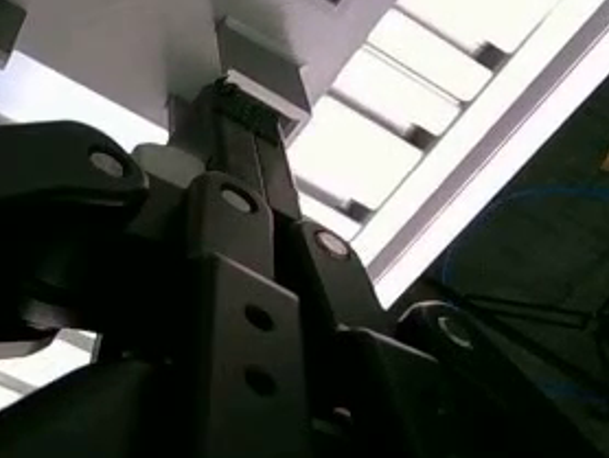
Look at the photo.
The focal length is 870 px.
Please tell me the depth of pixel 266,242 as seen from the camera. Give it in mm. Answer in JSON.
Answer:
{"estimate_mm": 123}
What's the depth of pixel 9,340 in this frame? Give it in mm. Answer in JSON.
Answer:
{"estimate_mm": 111}
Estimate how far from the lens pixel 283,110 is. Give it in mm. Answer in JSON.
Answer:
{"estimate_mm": 284}
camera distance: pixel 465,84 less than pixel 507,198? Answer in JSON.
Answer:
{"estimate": true}
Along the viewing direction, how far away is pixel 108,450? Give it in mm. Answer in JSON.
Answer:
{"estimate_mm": 77}
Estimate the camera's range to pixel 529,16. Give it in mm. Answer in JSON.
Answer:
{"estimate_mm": 325}
